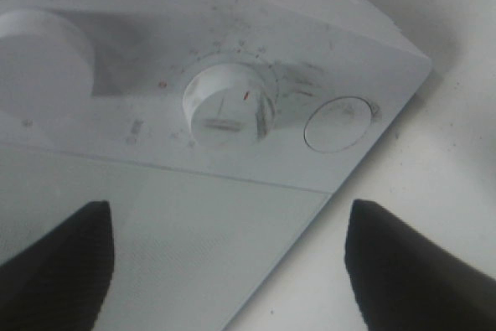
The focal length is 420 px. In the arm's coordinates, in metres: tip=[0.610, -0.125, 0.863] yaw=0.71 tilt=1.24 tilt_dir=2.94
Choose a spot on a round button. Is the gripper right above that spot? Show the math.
Round button: pixel (33, 59)
Spot straight below the gripper: (485, 266)
Gap right in the image ≈ -0.020 m
Gap up in the image ≈ 0.052 m
Image right, in the arm's axes = (cos(yaw), sin(yaw)) = (cos(0.71), sin(0.71)) = (0.758, 0.652)
Image up, in the arm's axes = (-sin(yaw), cos(yaw)) = (-0.652, 0.758)
Move = gap right × image right + gap up × image up = -0.020 × (0.758, 0.652) + 0.052 × (-0.652, 0.758) = (-0.049, 0.026) m
New position = tip + move = (0.610, -0.125) + (-0.049, 0.026) = (0.561, -0.099) m
Length of the move = √((-0.049)² + 0.026²) = 0.055 m
Lined up (within 0.02 m)? 0.055 ≥ 0.02, so no
